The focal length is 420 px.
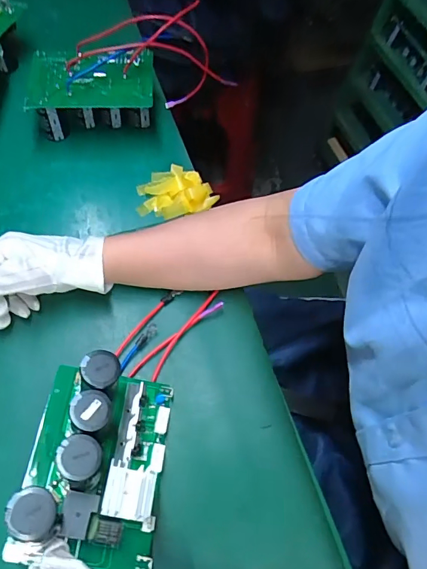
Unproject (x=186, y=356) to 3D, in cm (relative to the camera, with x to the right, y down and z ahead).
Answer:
(-3.0, 7.5, 43.0)

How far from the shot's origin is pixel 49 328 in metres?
0.423

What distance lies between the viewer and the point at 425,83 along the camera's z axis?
1.107 meters

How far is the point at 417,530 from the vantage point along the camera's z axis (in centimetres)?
29.7

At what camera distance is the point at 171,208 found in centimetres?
49.3

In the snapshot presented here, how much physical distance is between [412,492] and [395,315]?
12.4 cm

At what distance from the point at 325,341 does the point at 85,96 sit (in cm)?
41.9

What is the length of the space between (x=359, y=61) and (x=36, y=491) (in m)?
1.327

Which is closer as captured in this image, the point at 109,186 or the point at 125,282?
the point at 125,282

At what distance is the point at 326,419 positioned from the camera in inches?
19.41

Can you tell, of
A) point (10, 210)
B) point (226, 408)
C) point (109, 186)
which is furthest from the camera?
point (109, 186)

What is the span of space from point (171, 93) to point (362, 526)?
0.921 meters

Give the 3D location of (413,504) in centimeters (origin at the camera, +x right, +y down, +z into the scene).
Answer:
(13.5, 15.1, 29.8)

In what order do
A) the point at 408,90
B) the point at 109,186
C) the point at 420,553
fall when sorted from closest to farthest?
the point at 420,553
the point at 109,186
the point at 408,90

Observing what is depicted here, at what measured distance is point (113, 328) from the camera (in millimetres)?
438

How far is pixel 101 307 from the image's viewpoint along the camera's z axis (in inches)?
17.34

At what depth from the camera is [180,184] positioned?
51.6 centimetres

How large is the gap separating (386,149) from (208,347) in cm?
23.9

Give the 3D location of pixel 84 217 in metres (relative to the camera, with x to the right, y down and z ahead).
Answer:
(-0.158, -0.081, 0.494)

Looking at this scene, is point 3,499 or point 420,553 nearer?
point 420,553

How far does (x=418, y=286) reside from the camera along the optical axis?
0.317 m

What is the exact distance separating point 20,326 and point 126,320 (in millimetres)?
110

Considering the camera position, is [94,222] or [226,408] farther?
[94,222]
